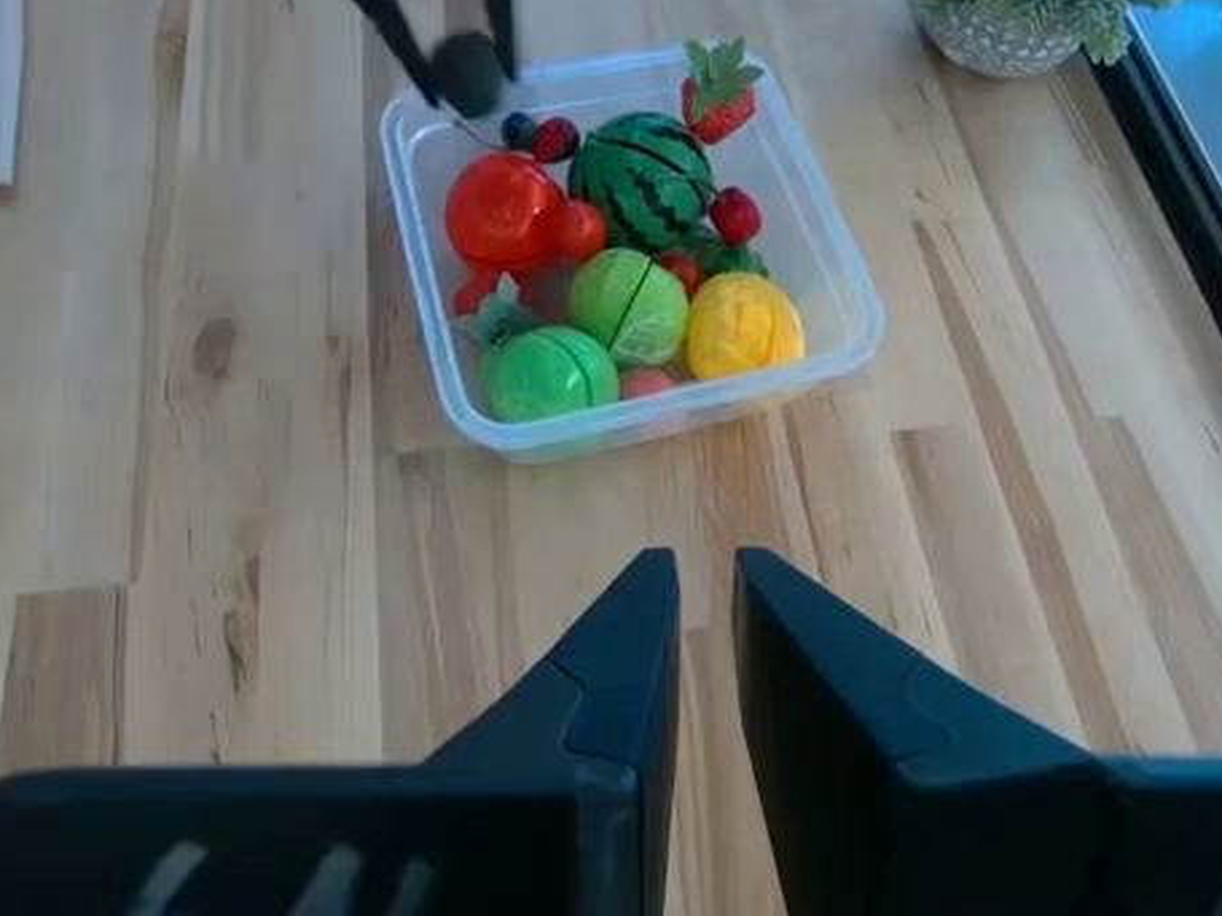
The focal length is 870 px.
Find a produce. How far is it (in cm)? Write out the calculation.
Location: (745, 323)
Opposite edges: (689, 333), (794, 309)
Apparent size = √((794 - 689)² + (333 - 309)²) = 108 px
Actual size ≈ 4.7 cm
Distance from the camera = focal length · actual size / apparent size = 870 · 4.7 / 108 = 37.9 cm
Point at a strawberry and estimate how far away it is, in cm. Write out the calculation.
Location: (721, 81)
Opposite edges: (722, 44), (722, 138)
Apparent size = 138 - 44 = 94 px
Actual size ≈ 4.0 cm
Distance from the camera = focal length · actual size / apparent size = 870 · 4.0 / 94 = 37.0 cm
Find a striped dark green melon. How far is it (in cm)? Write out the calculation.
Location: (637, 167)
Opposite edges: (602, 126), (687, 234)
Apparent size = √((687 - 602)² + (234 - 126)²) = 137 px
Actual size ≈ 6.1 cm
Distance from the camera = focal length · actual size / apparent size = 870 · 6.1 / 137 = 38.7 cm
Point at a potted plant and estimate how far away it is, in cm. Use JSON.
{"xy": [1008, 4], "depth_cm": 43.7}
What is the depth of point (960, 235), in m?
0.464
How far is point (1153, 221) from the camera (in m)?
0.479
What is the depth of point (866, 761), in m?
0.061
